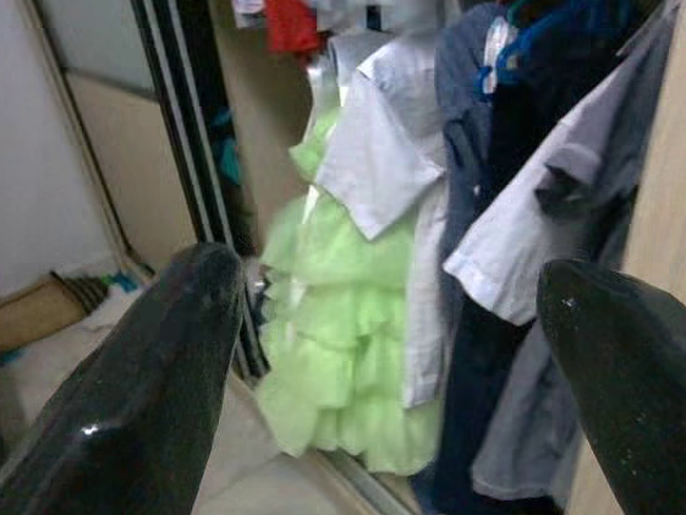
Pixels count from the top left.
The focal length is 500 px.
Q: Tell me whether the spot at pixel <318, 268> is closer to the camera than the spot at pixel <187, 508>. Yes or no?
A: No.
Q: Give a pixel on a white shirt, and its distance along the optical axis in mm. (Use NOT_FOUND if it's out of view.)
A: <373, 147>, 574 mm
